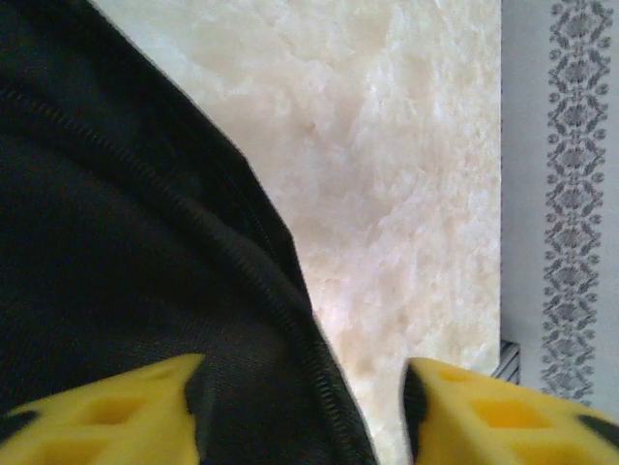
> Estimate how far from the lens pixel (382, 150) is.
33.7 centimeters.
> Does the camera see pixel (441, 109) at a greater distance than pixel (63, 27)?
Yes.
> Depth to pixel (397, 308), please.
37.4 centimeters.
> Of pixel (370, 239) and pixel (507, 19), which has the smaller depth?
Pixel (370, 239).
> please estimate depth for pixel (530, 356)
64.2 centimeters.
> how far is pixel (382, 150) from pixel (397, 308) in real life
15.3 centimeters.
> I want to know how far pixel (530, 356) is from pixel (441, 109).
47.7 centimeters.
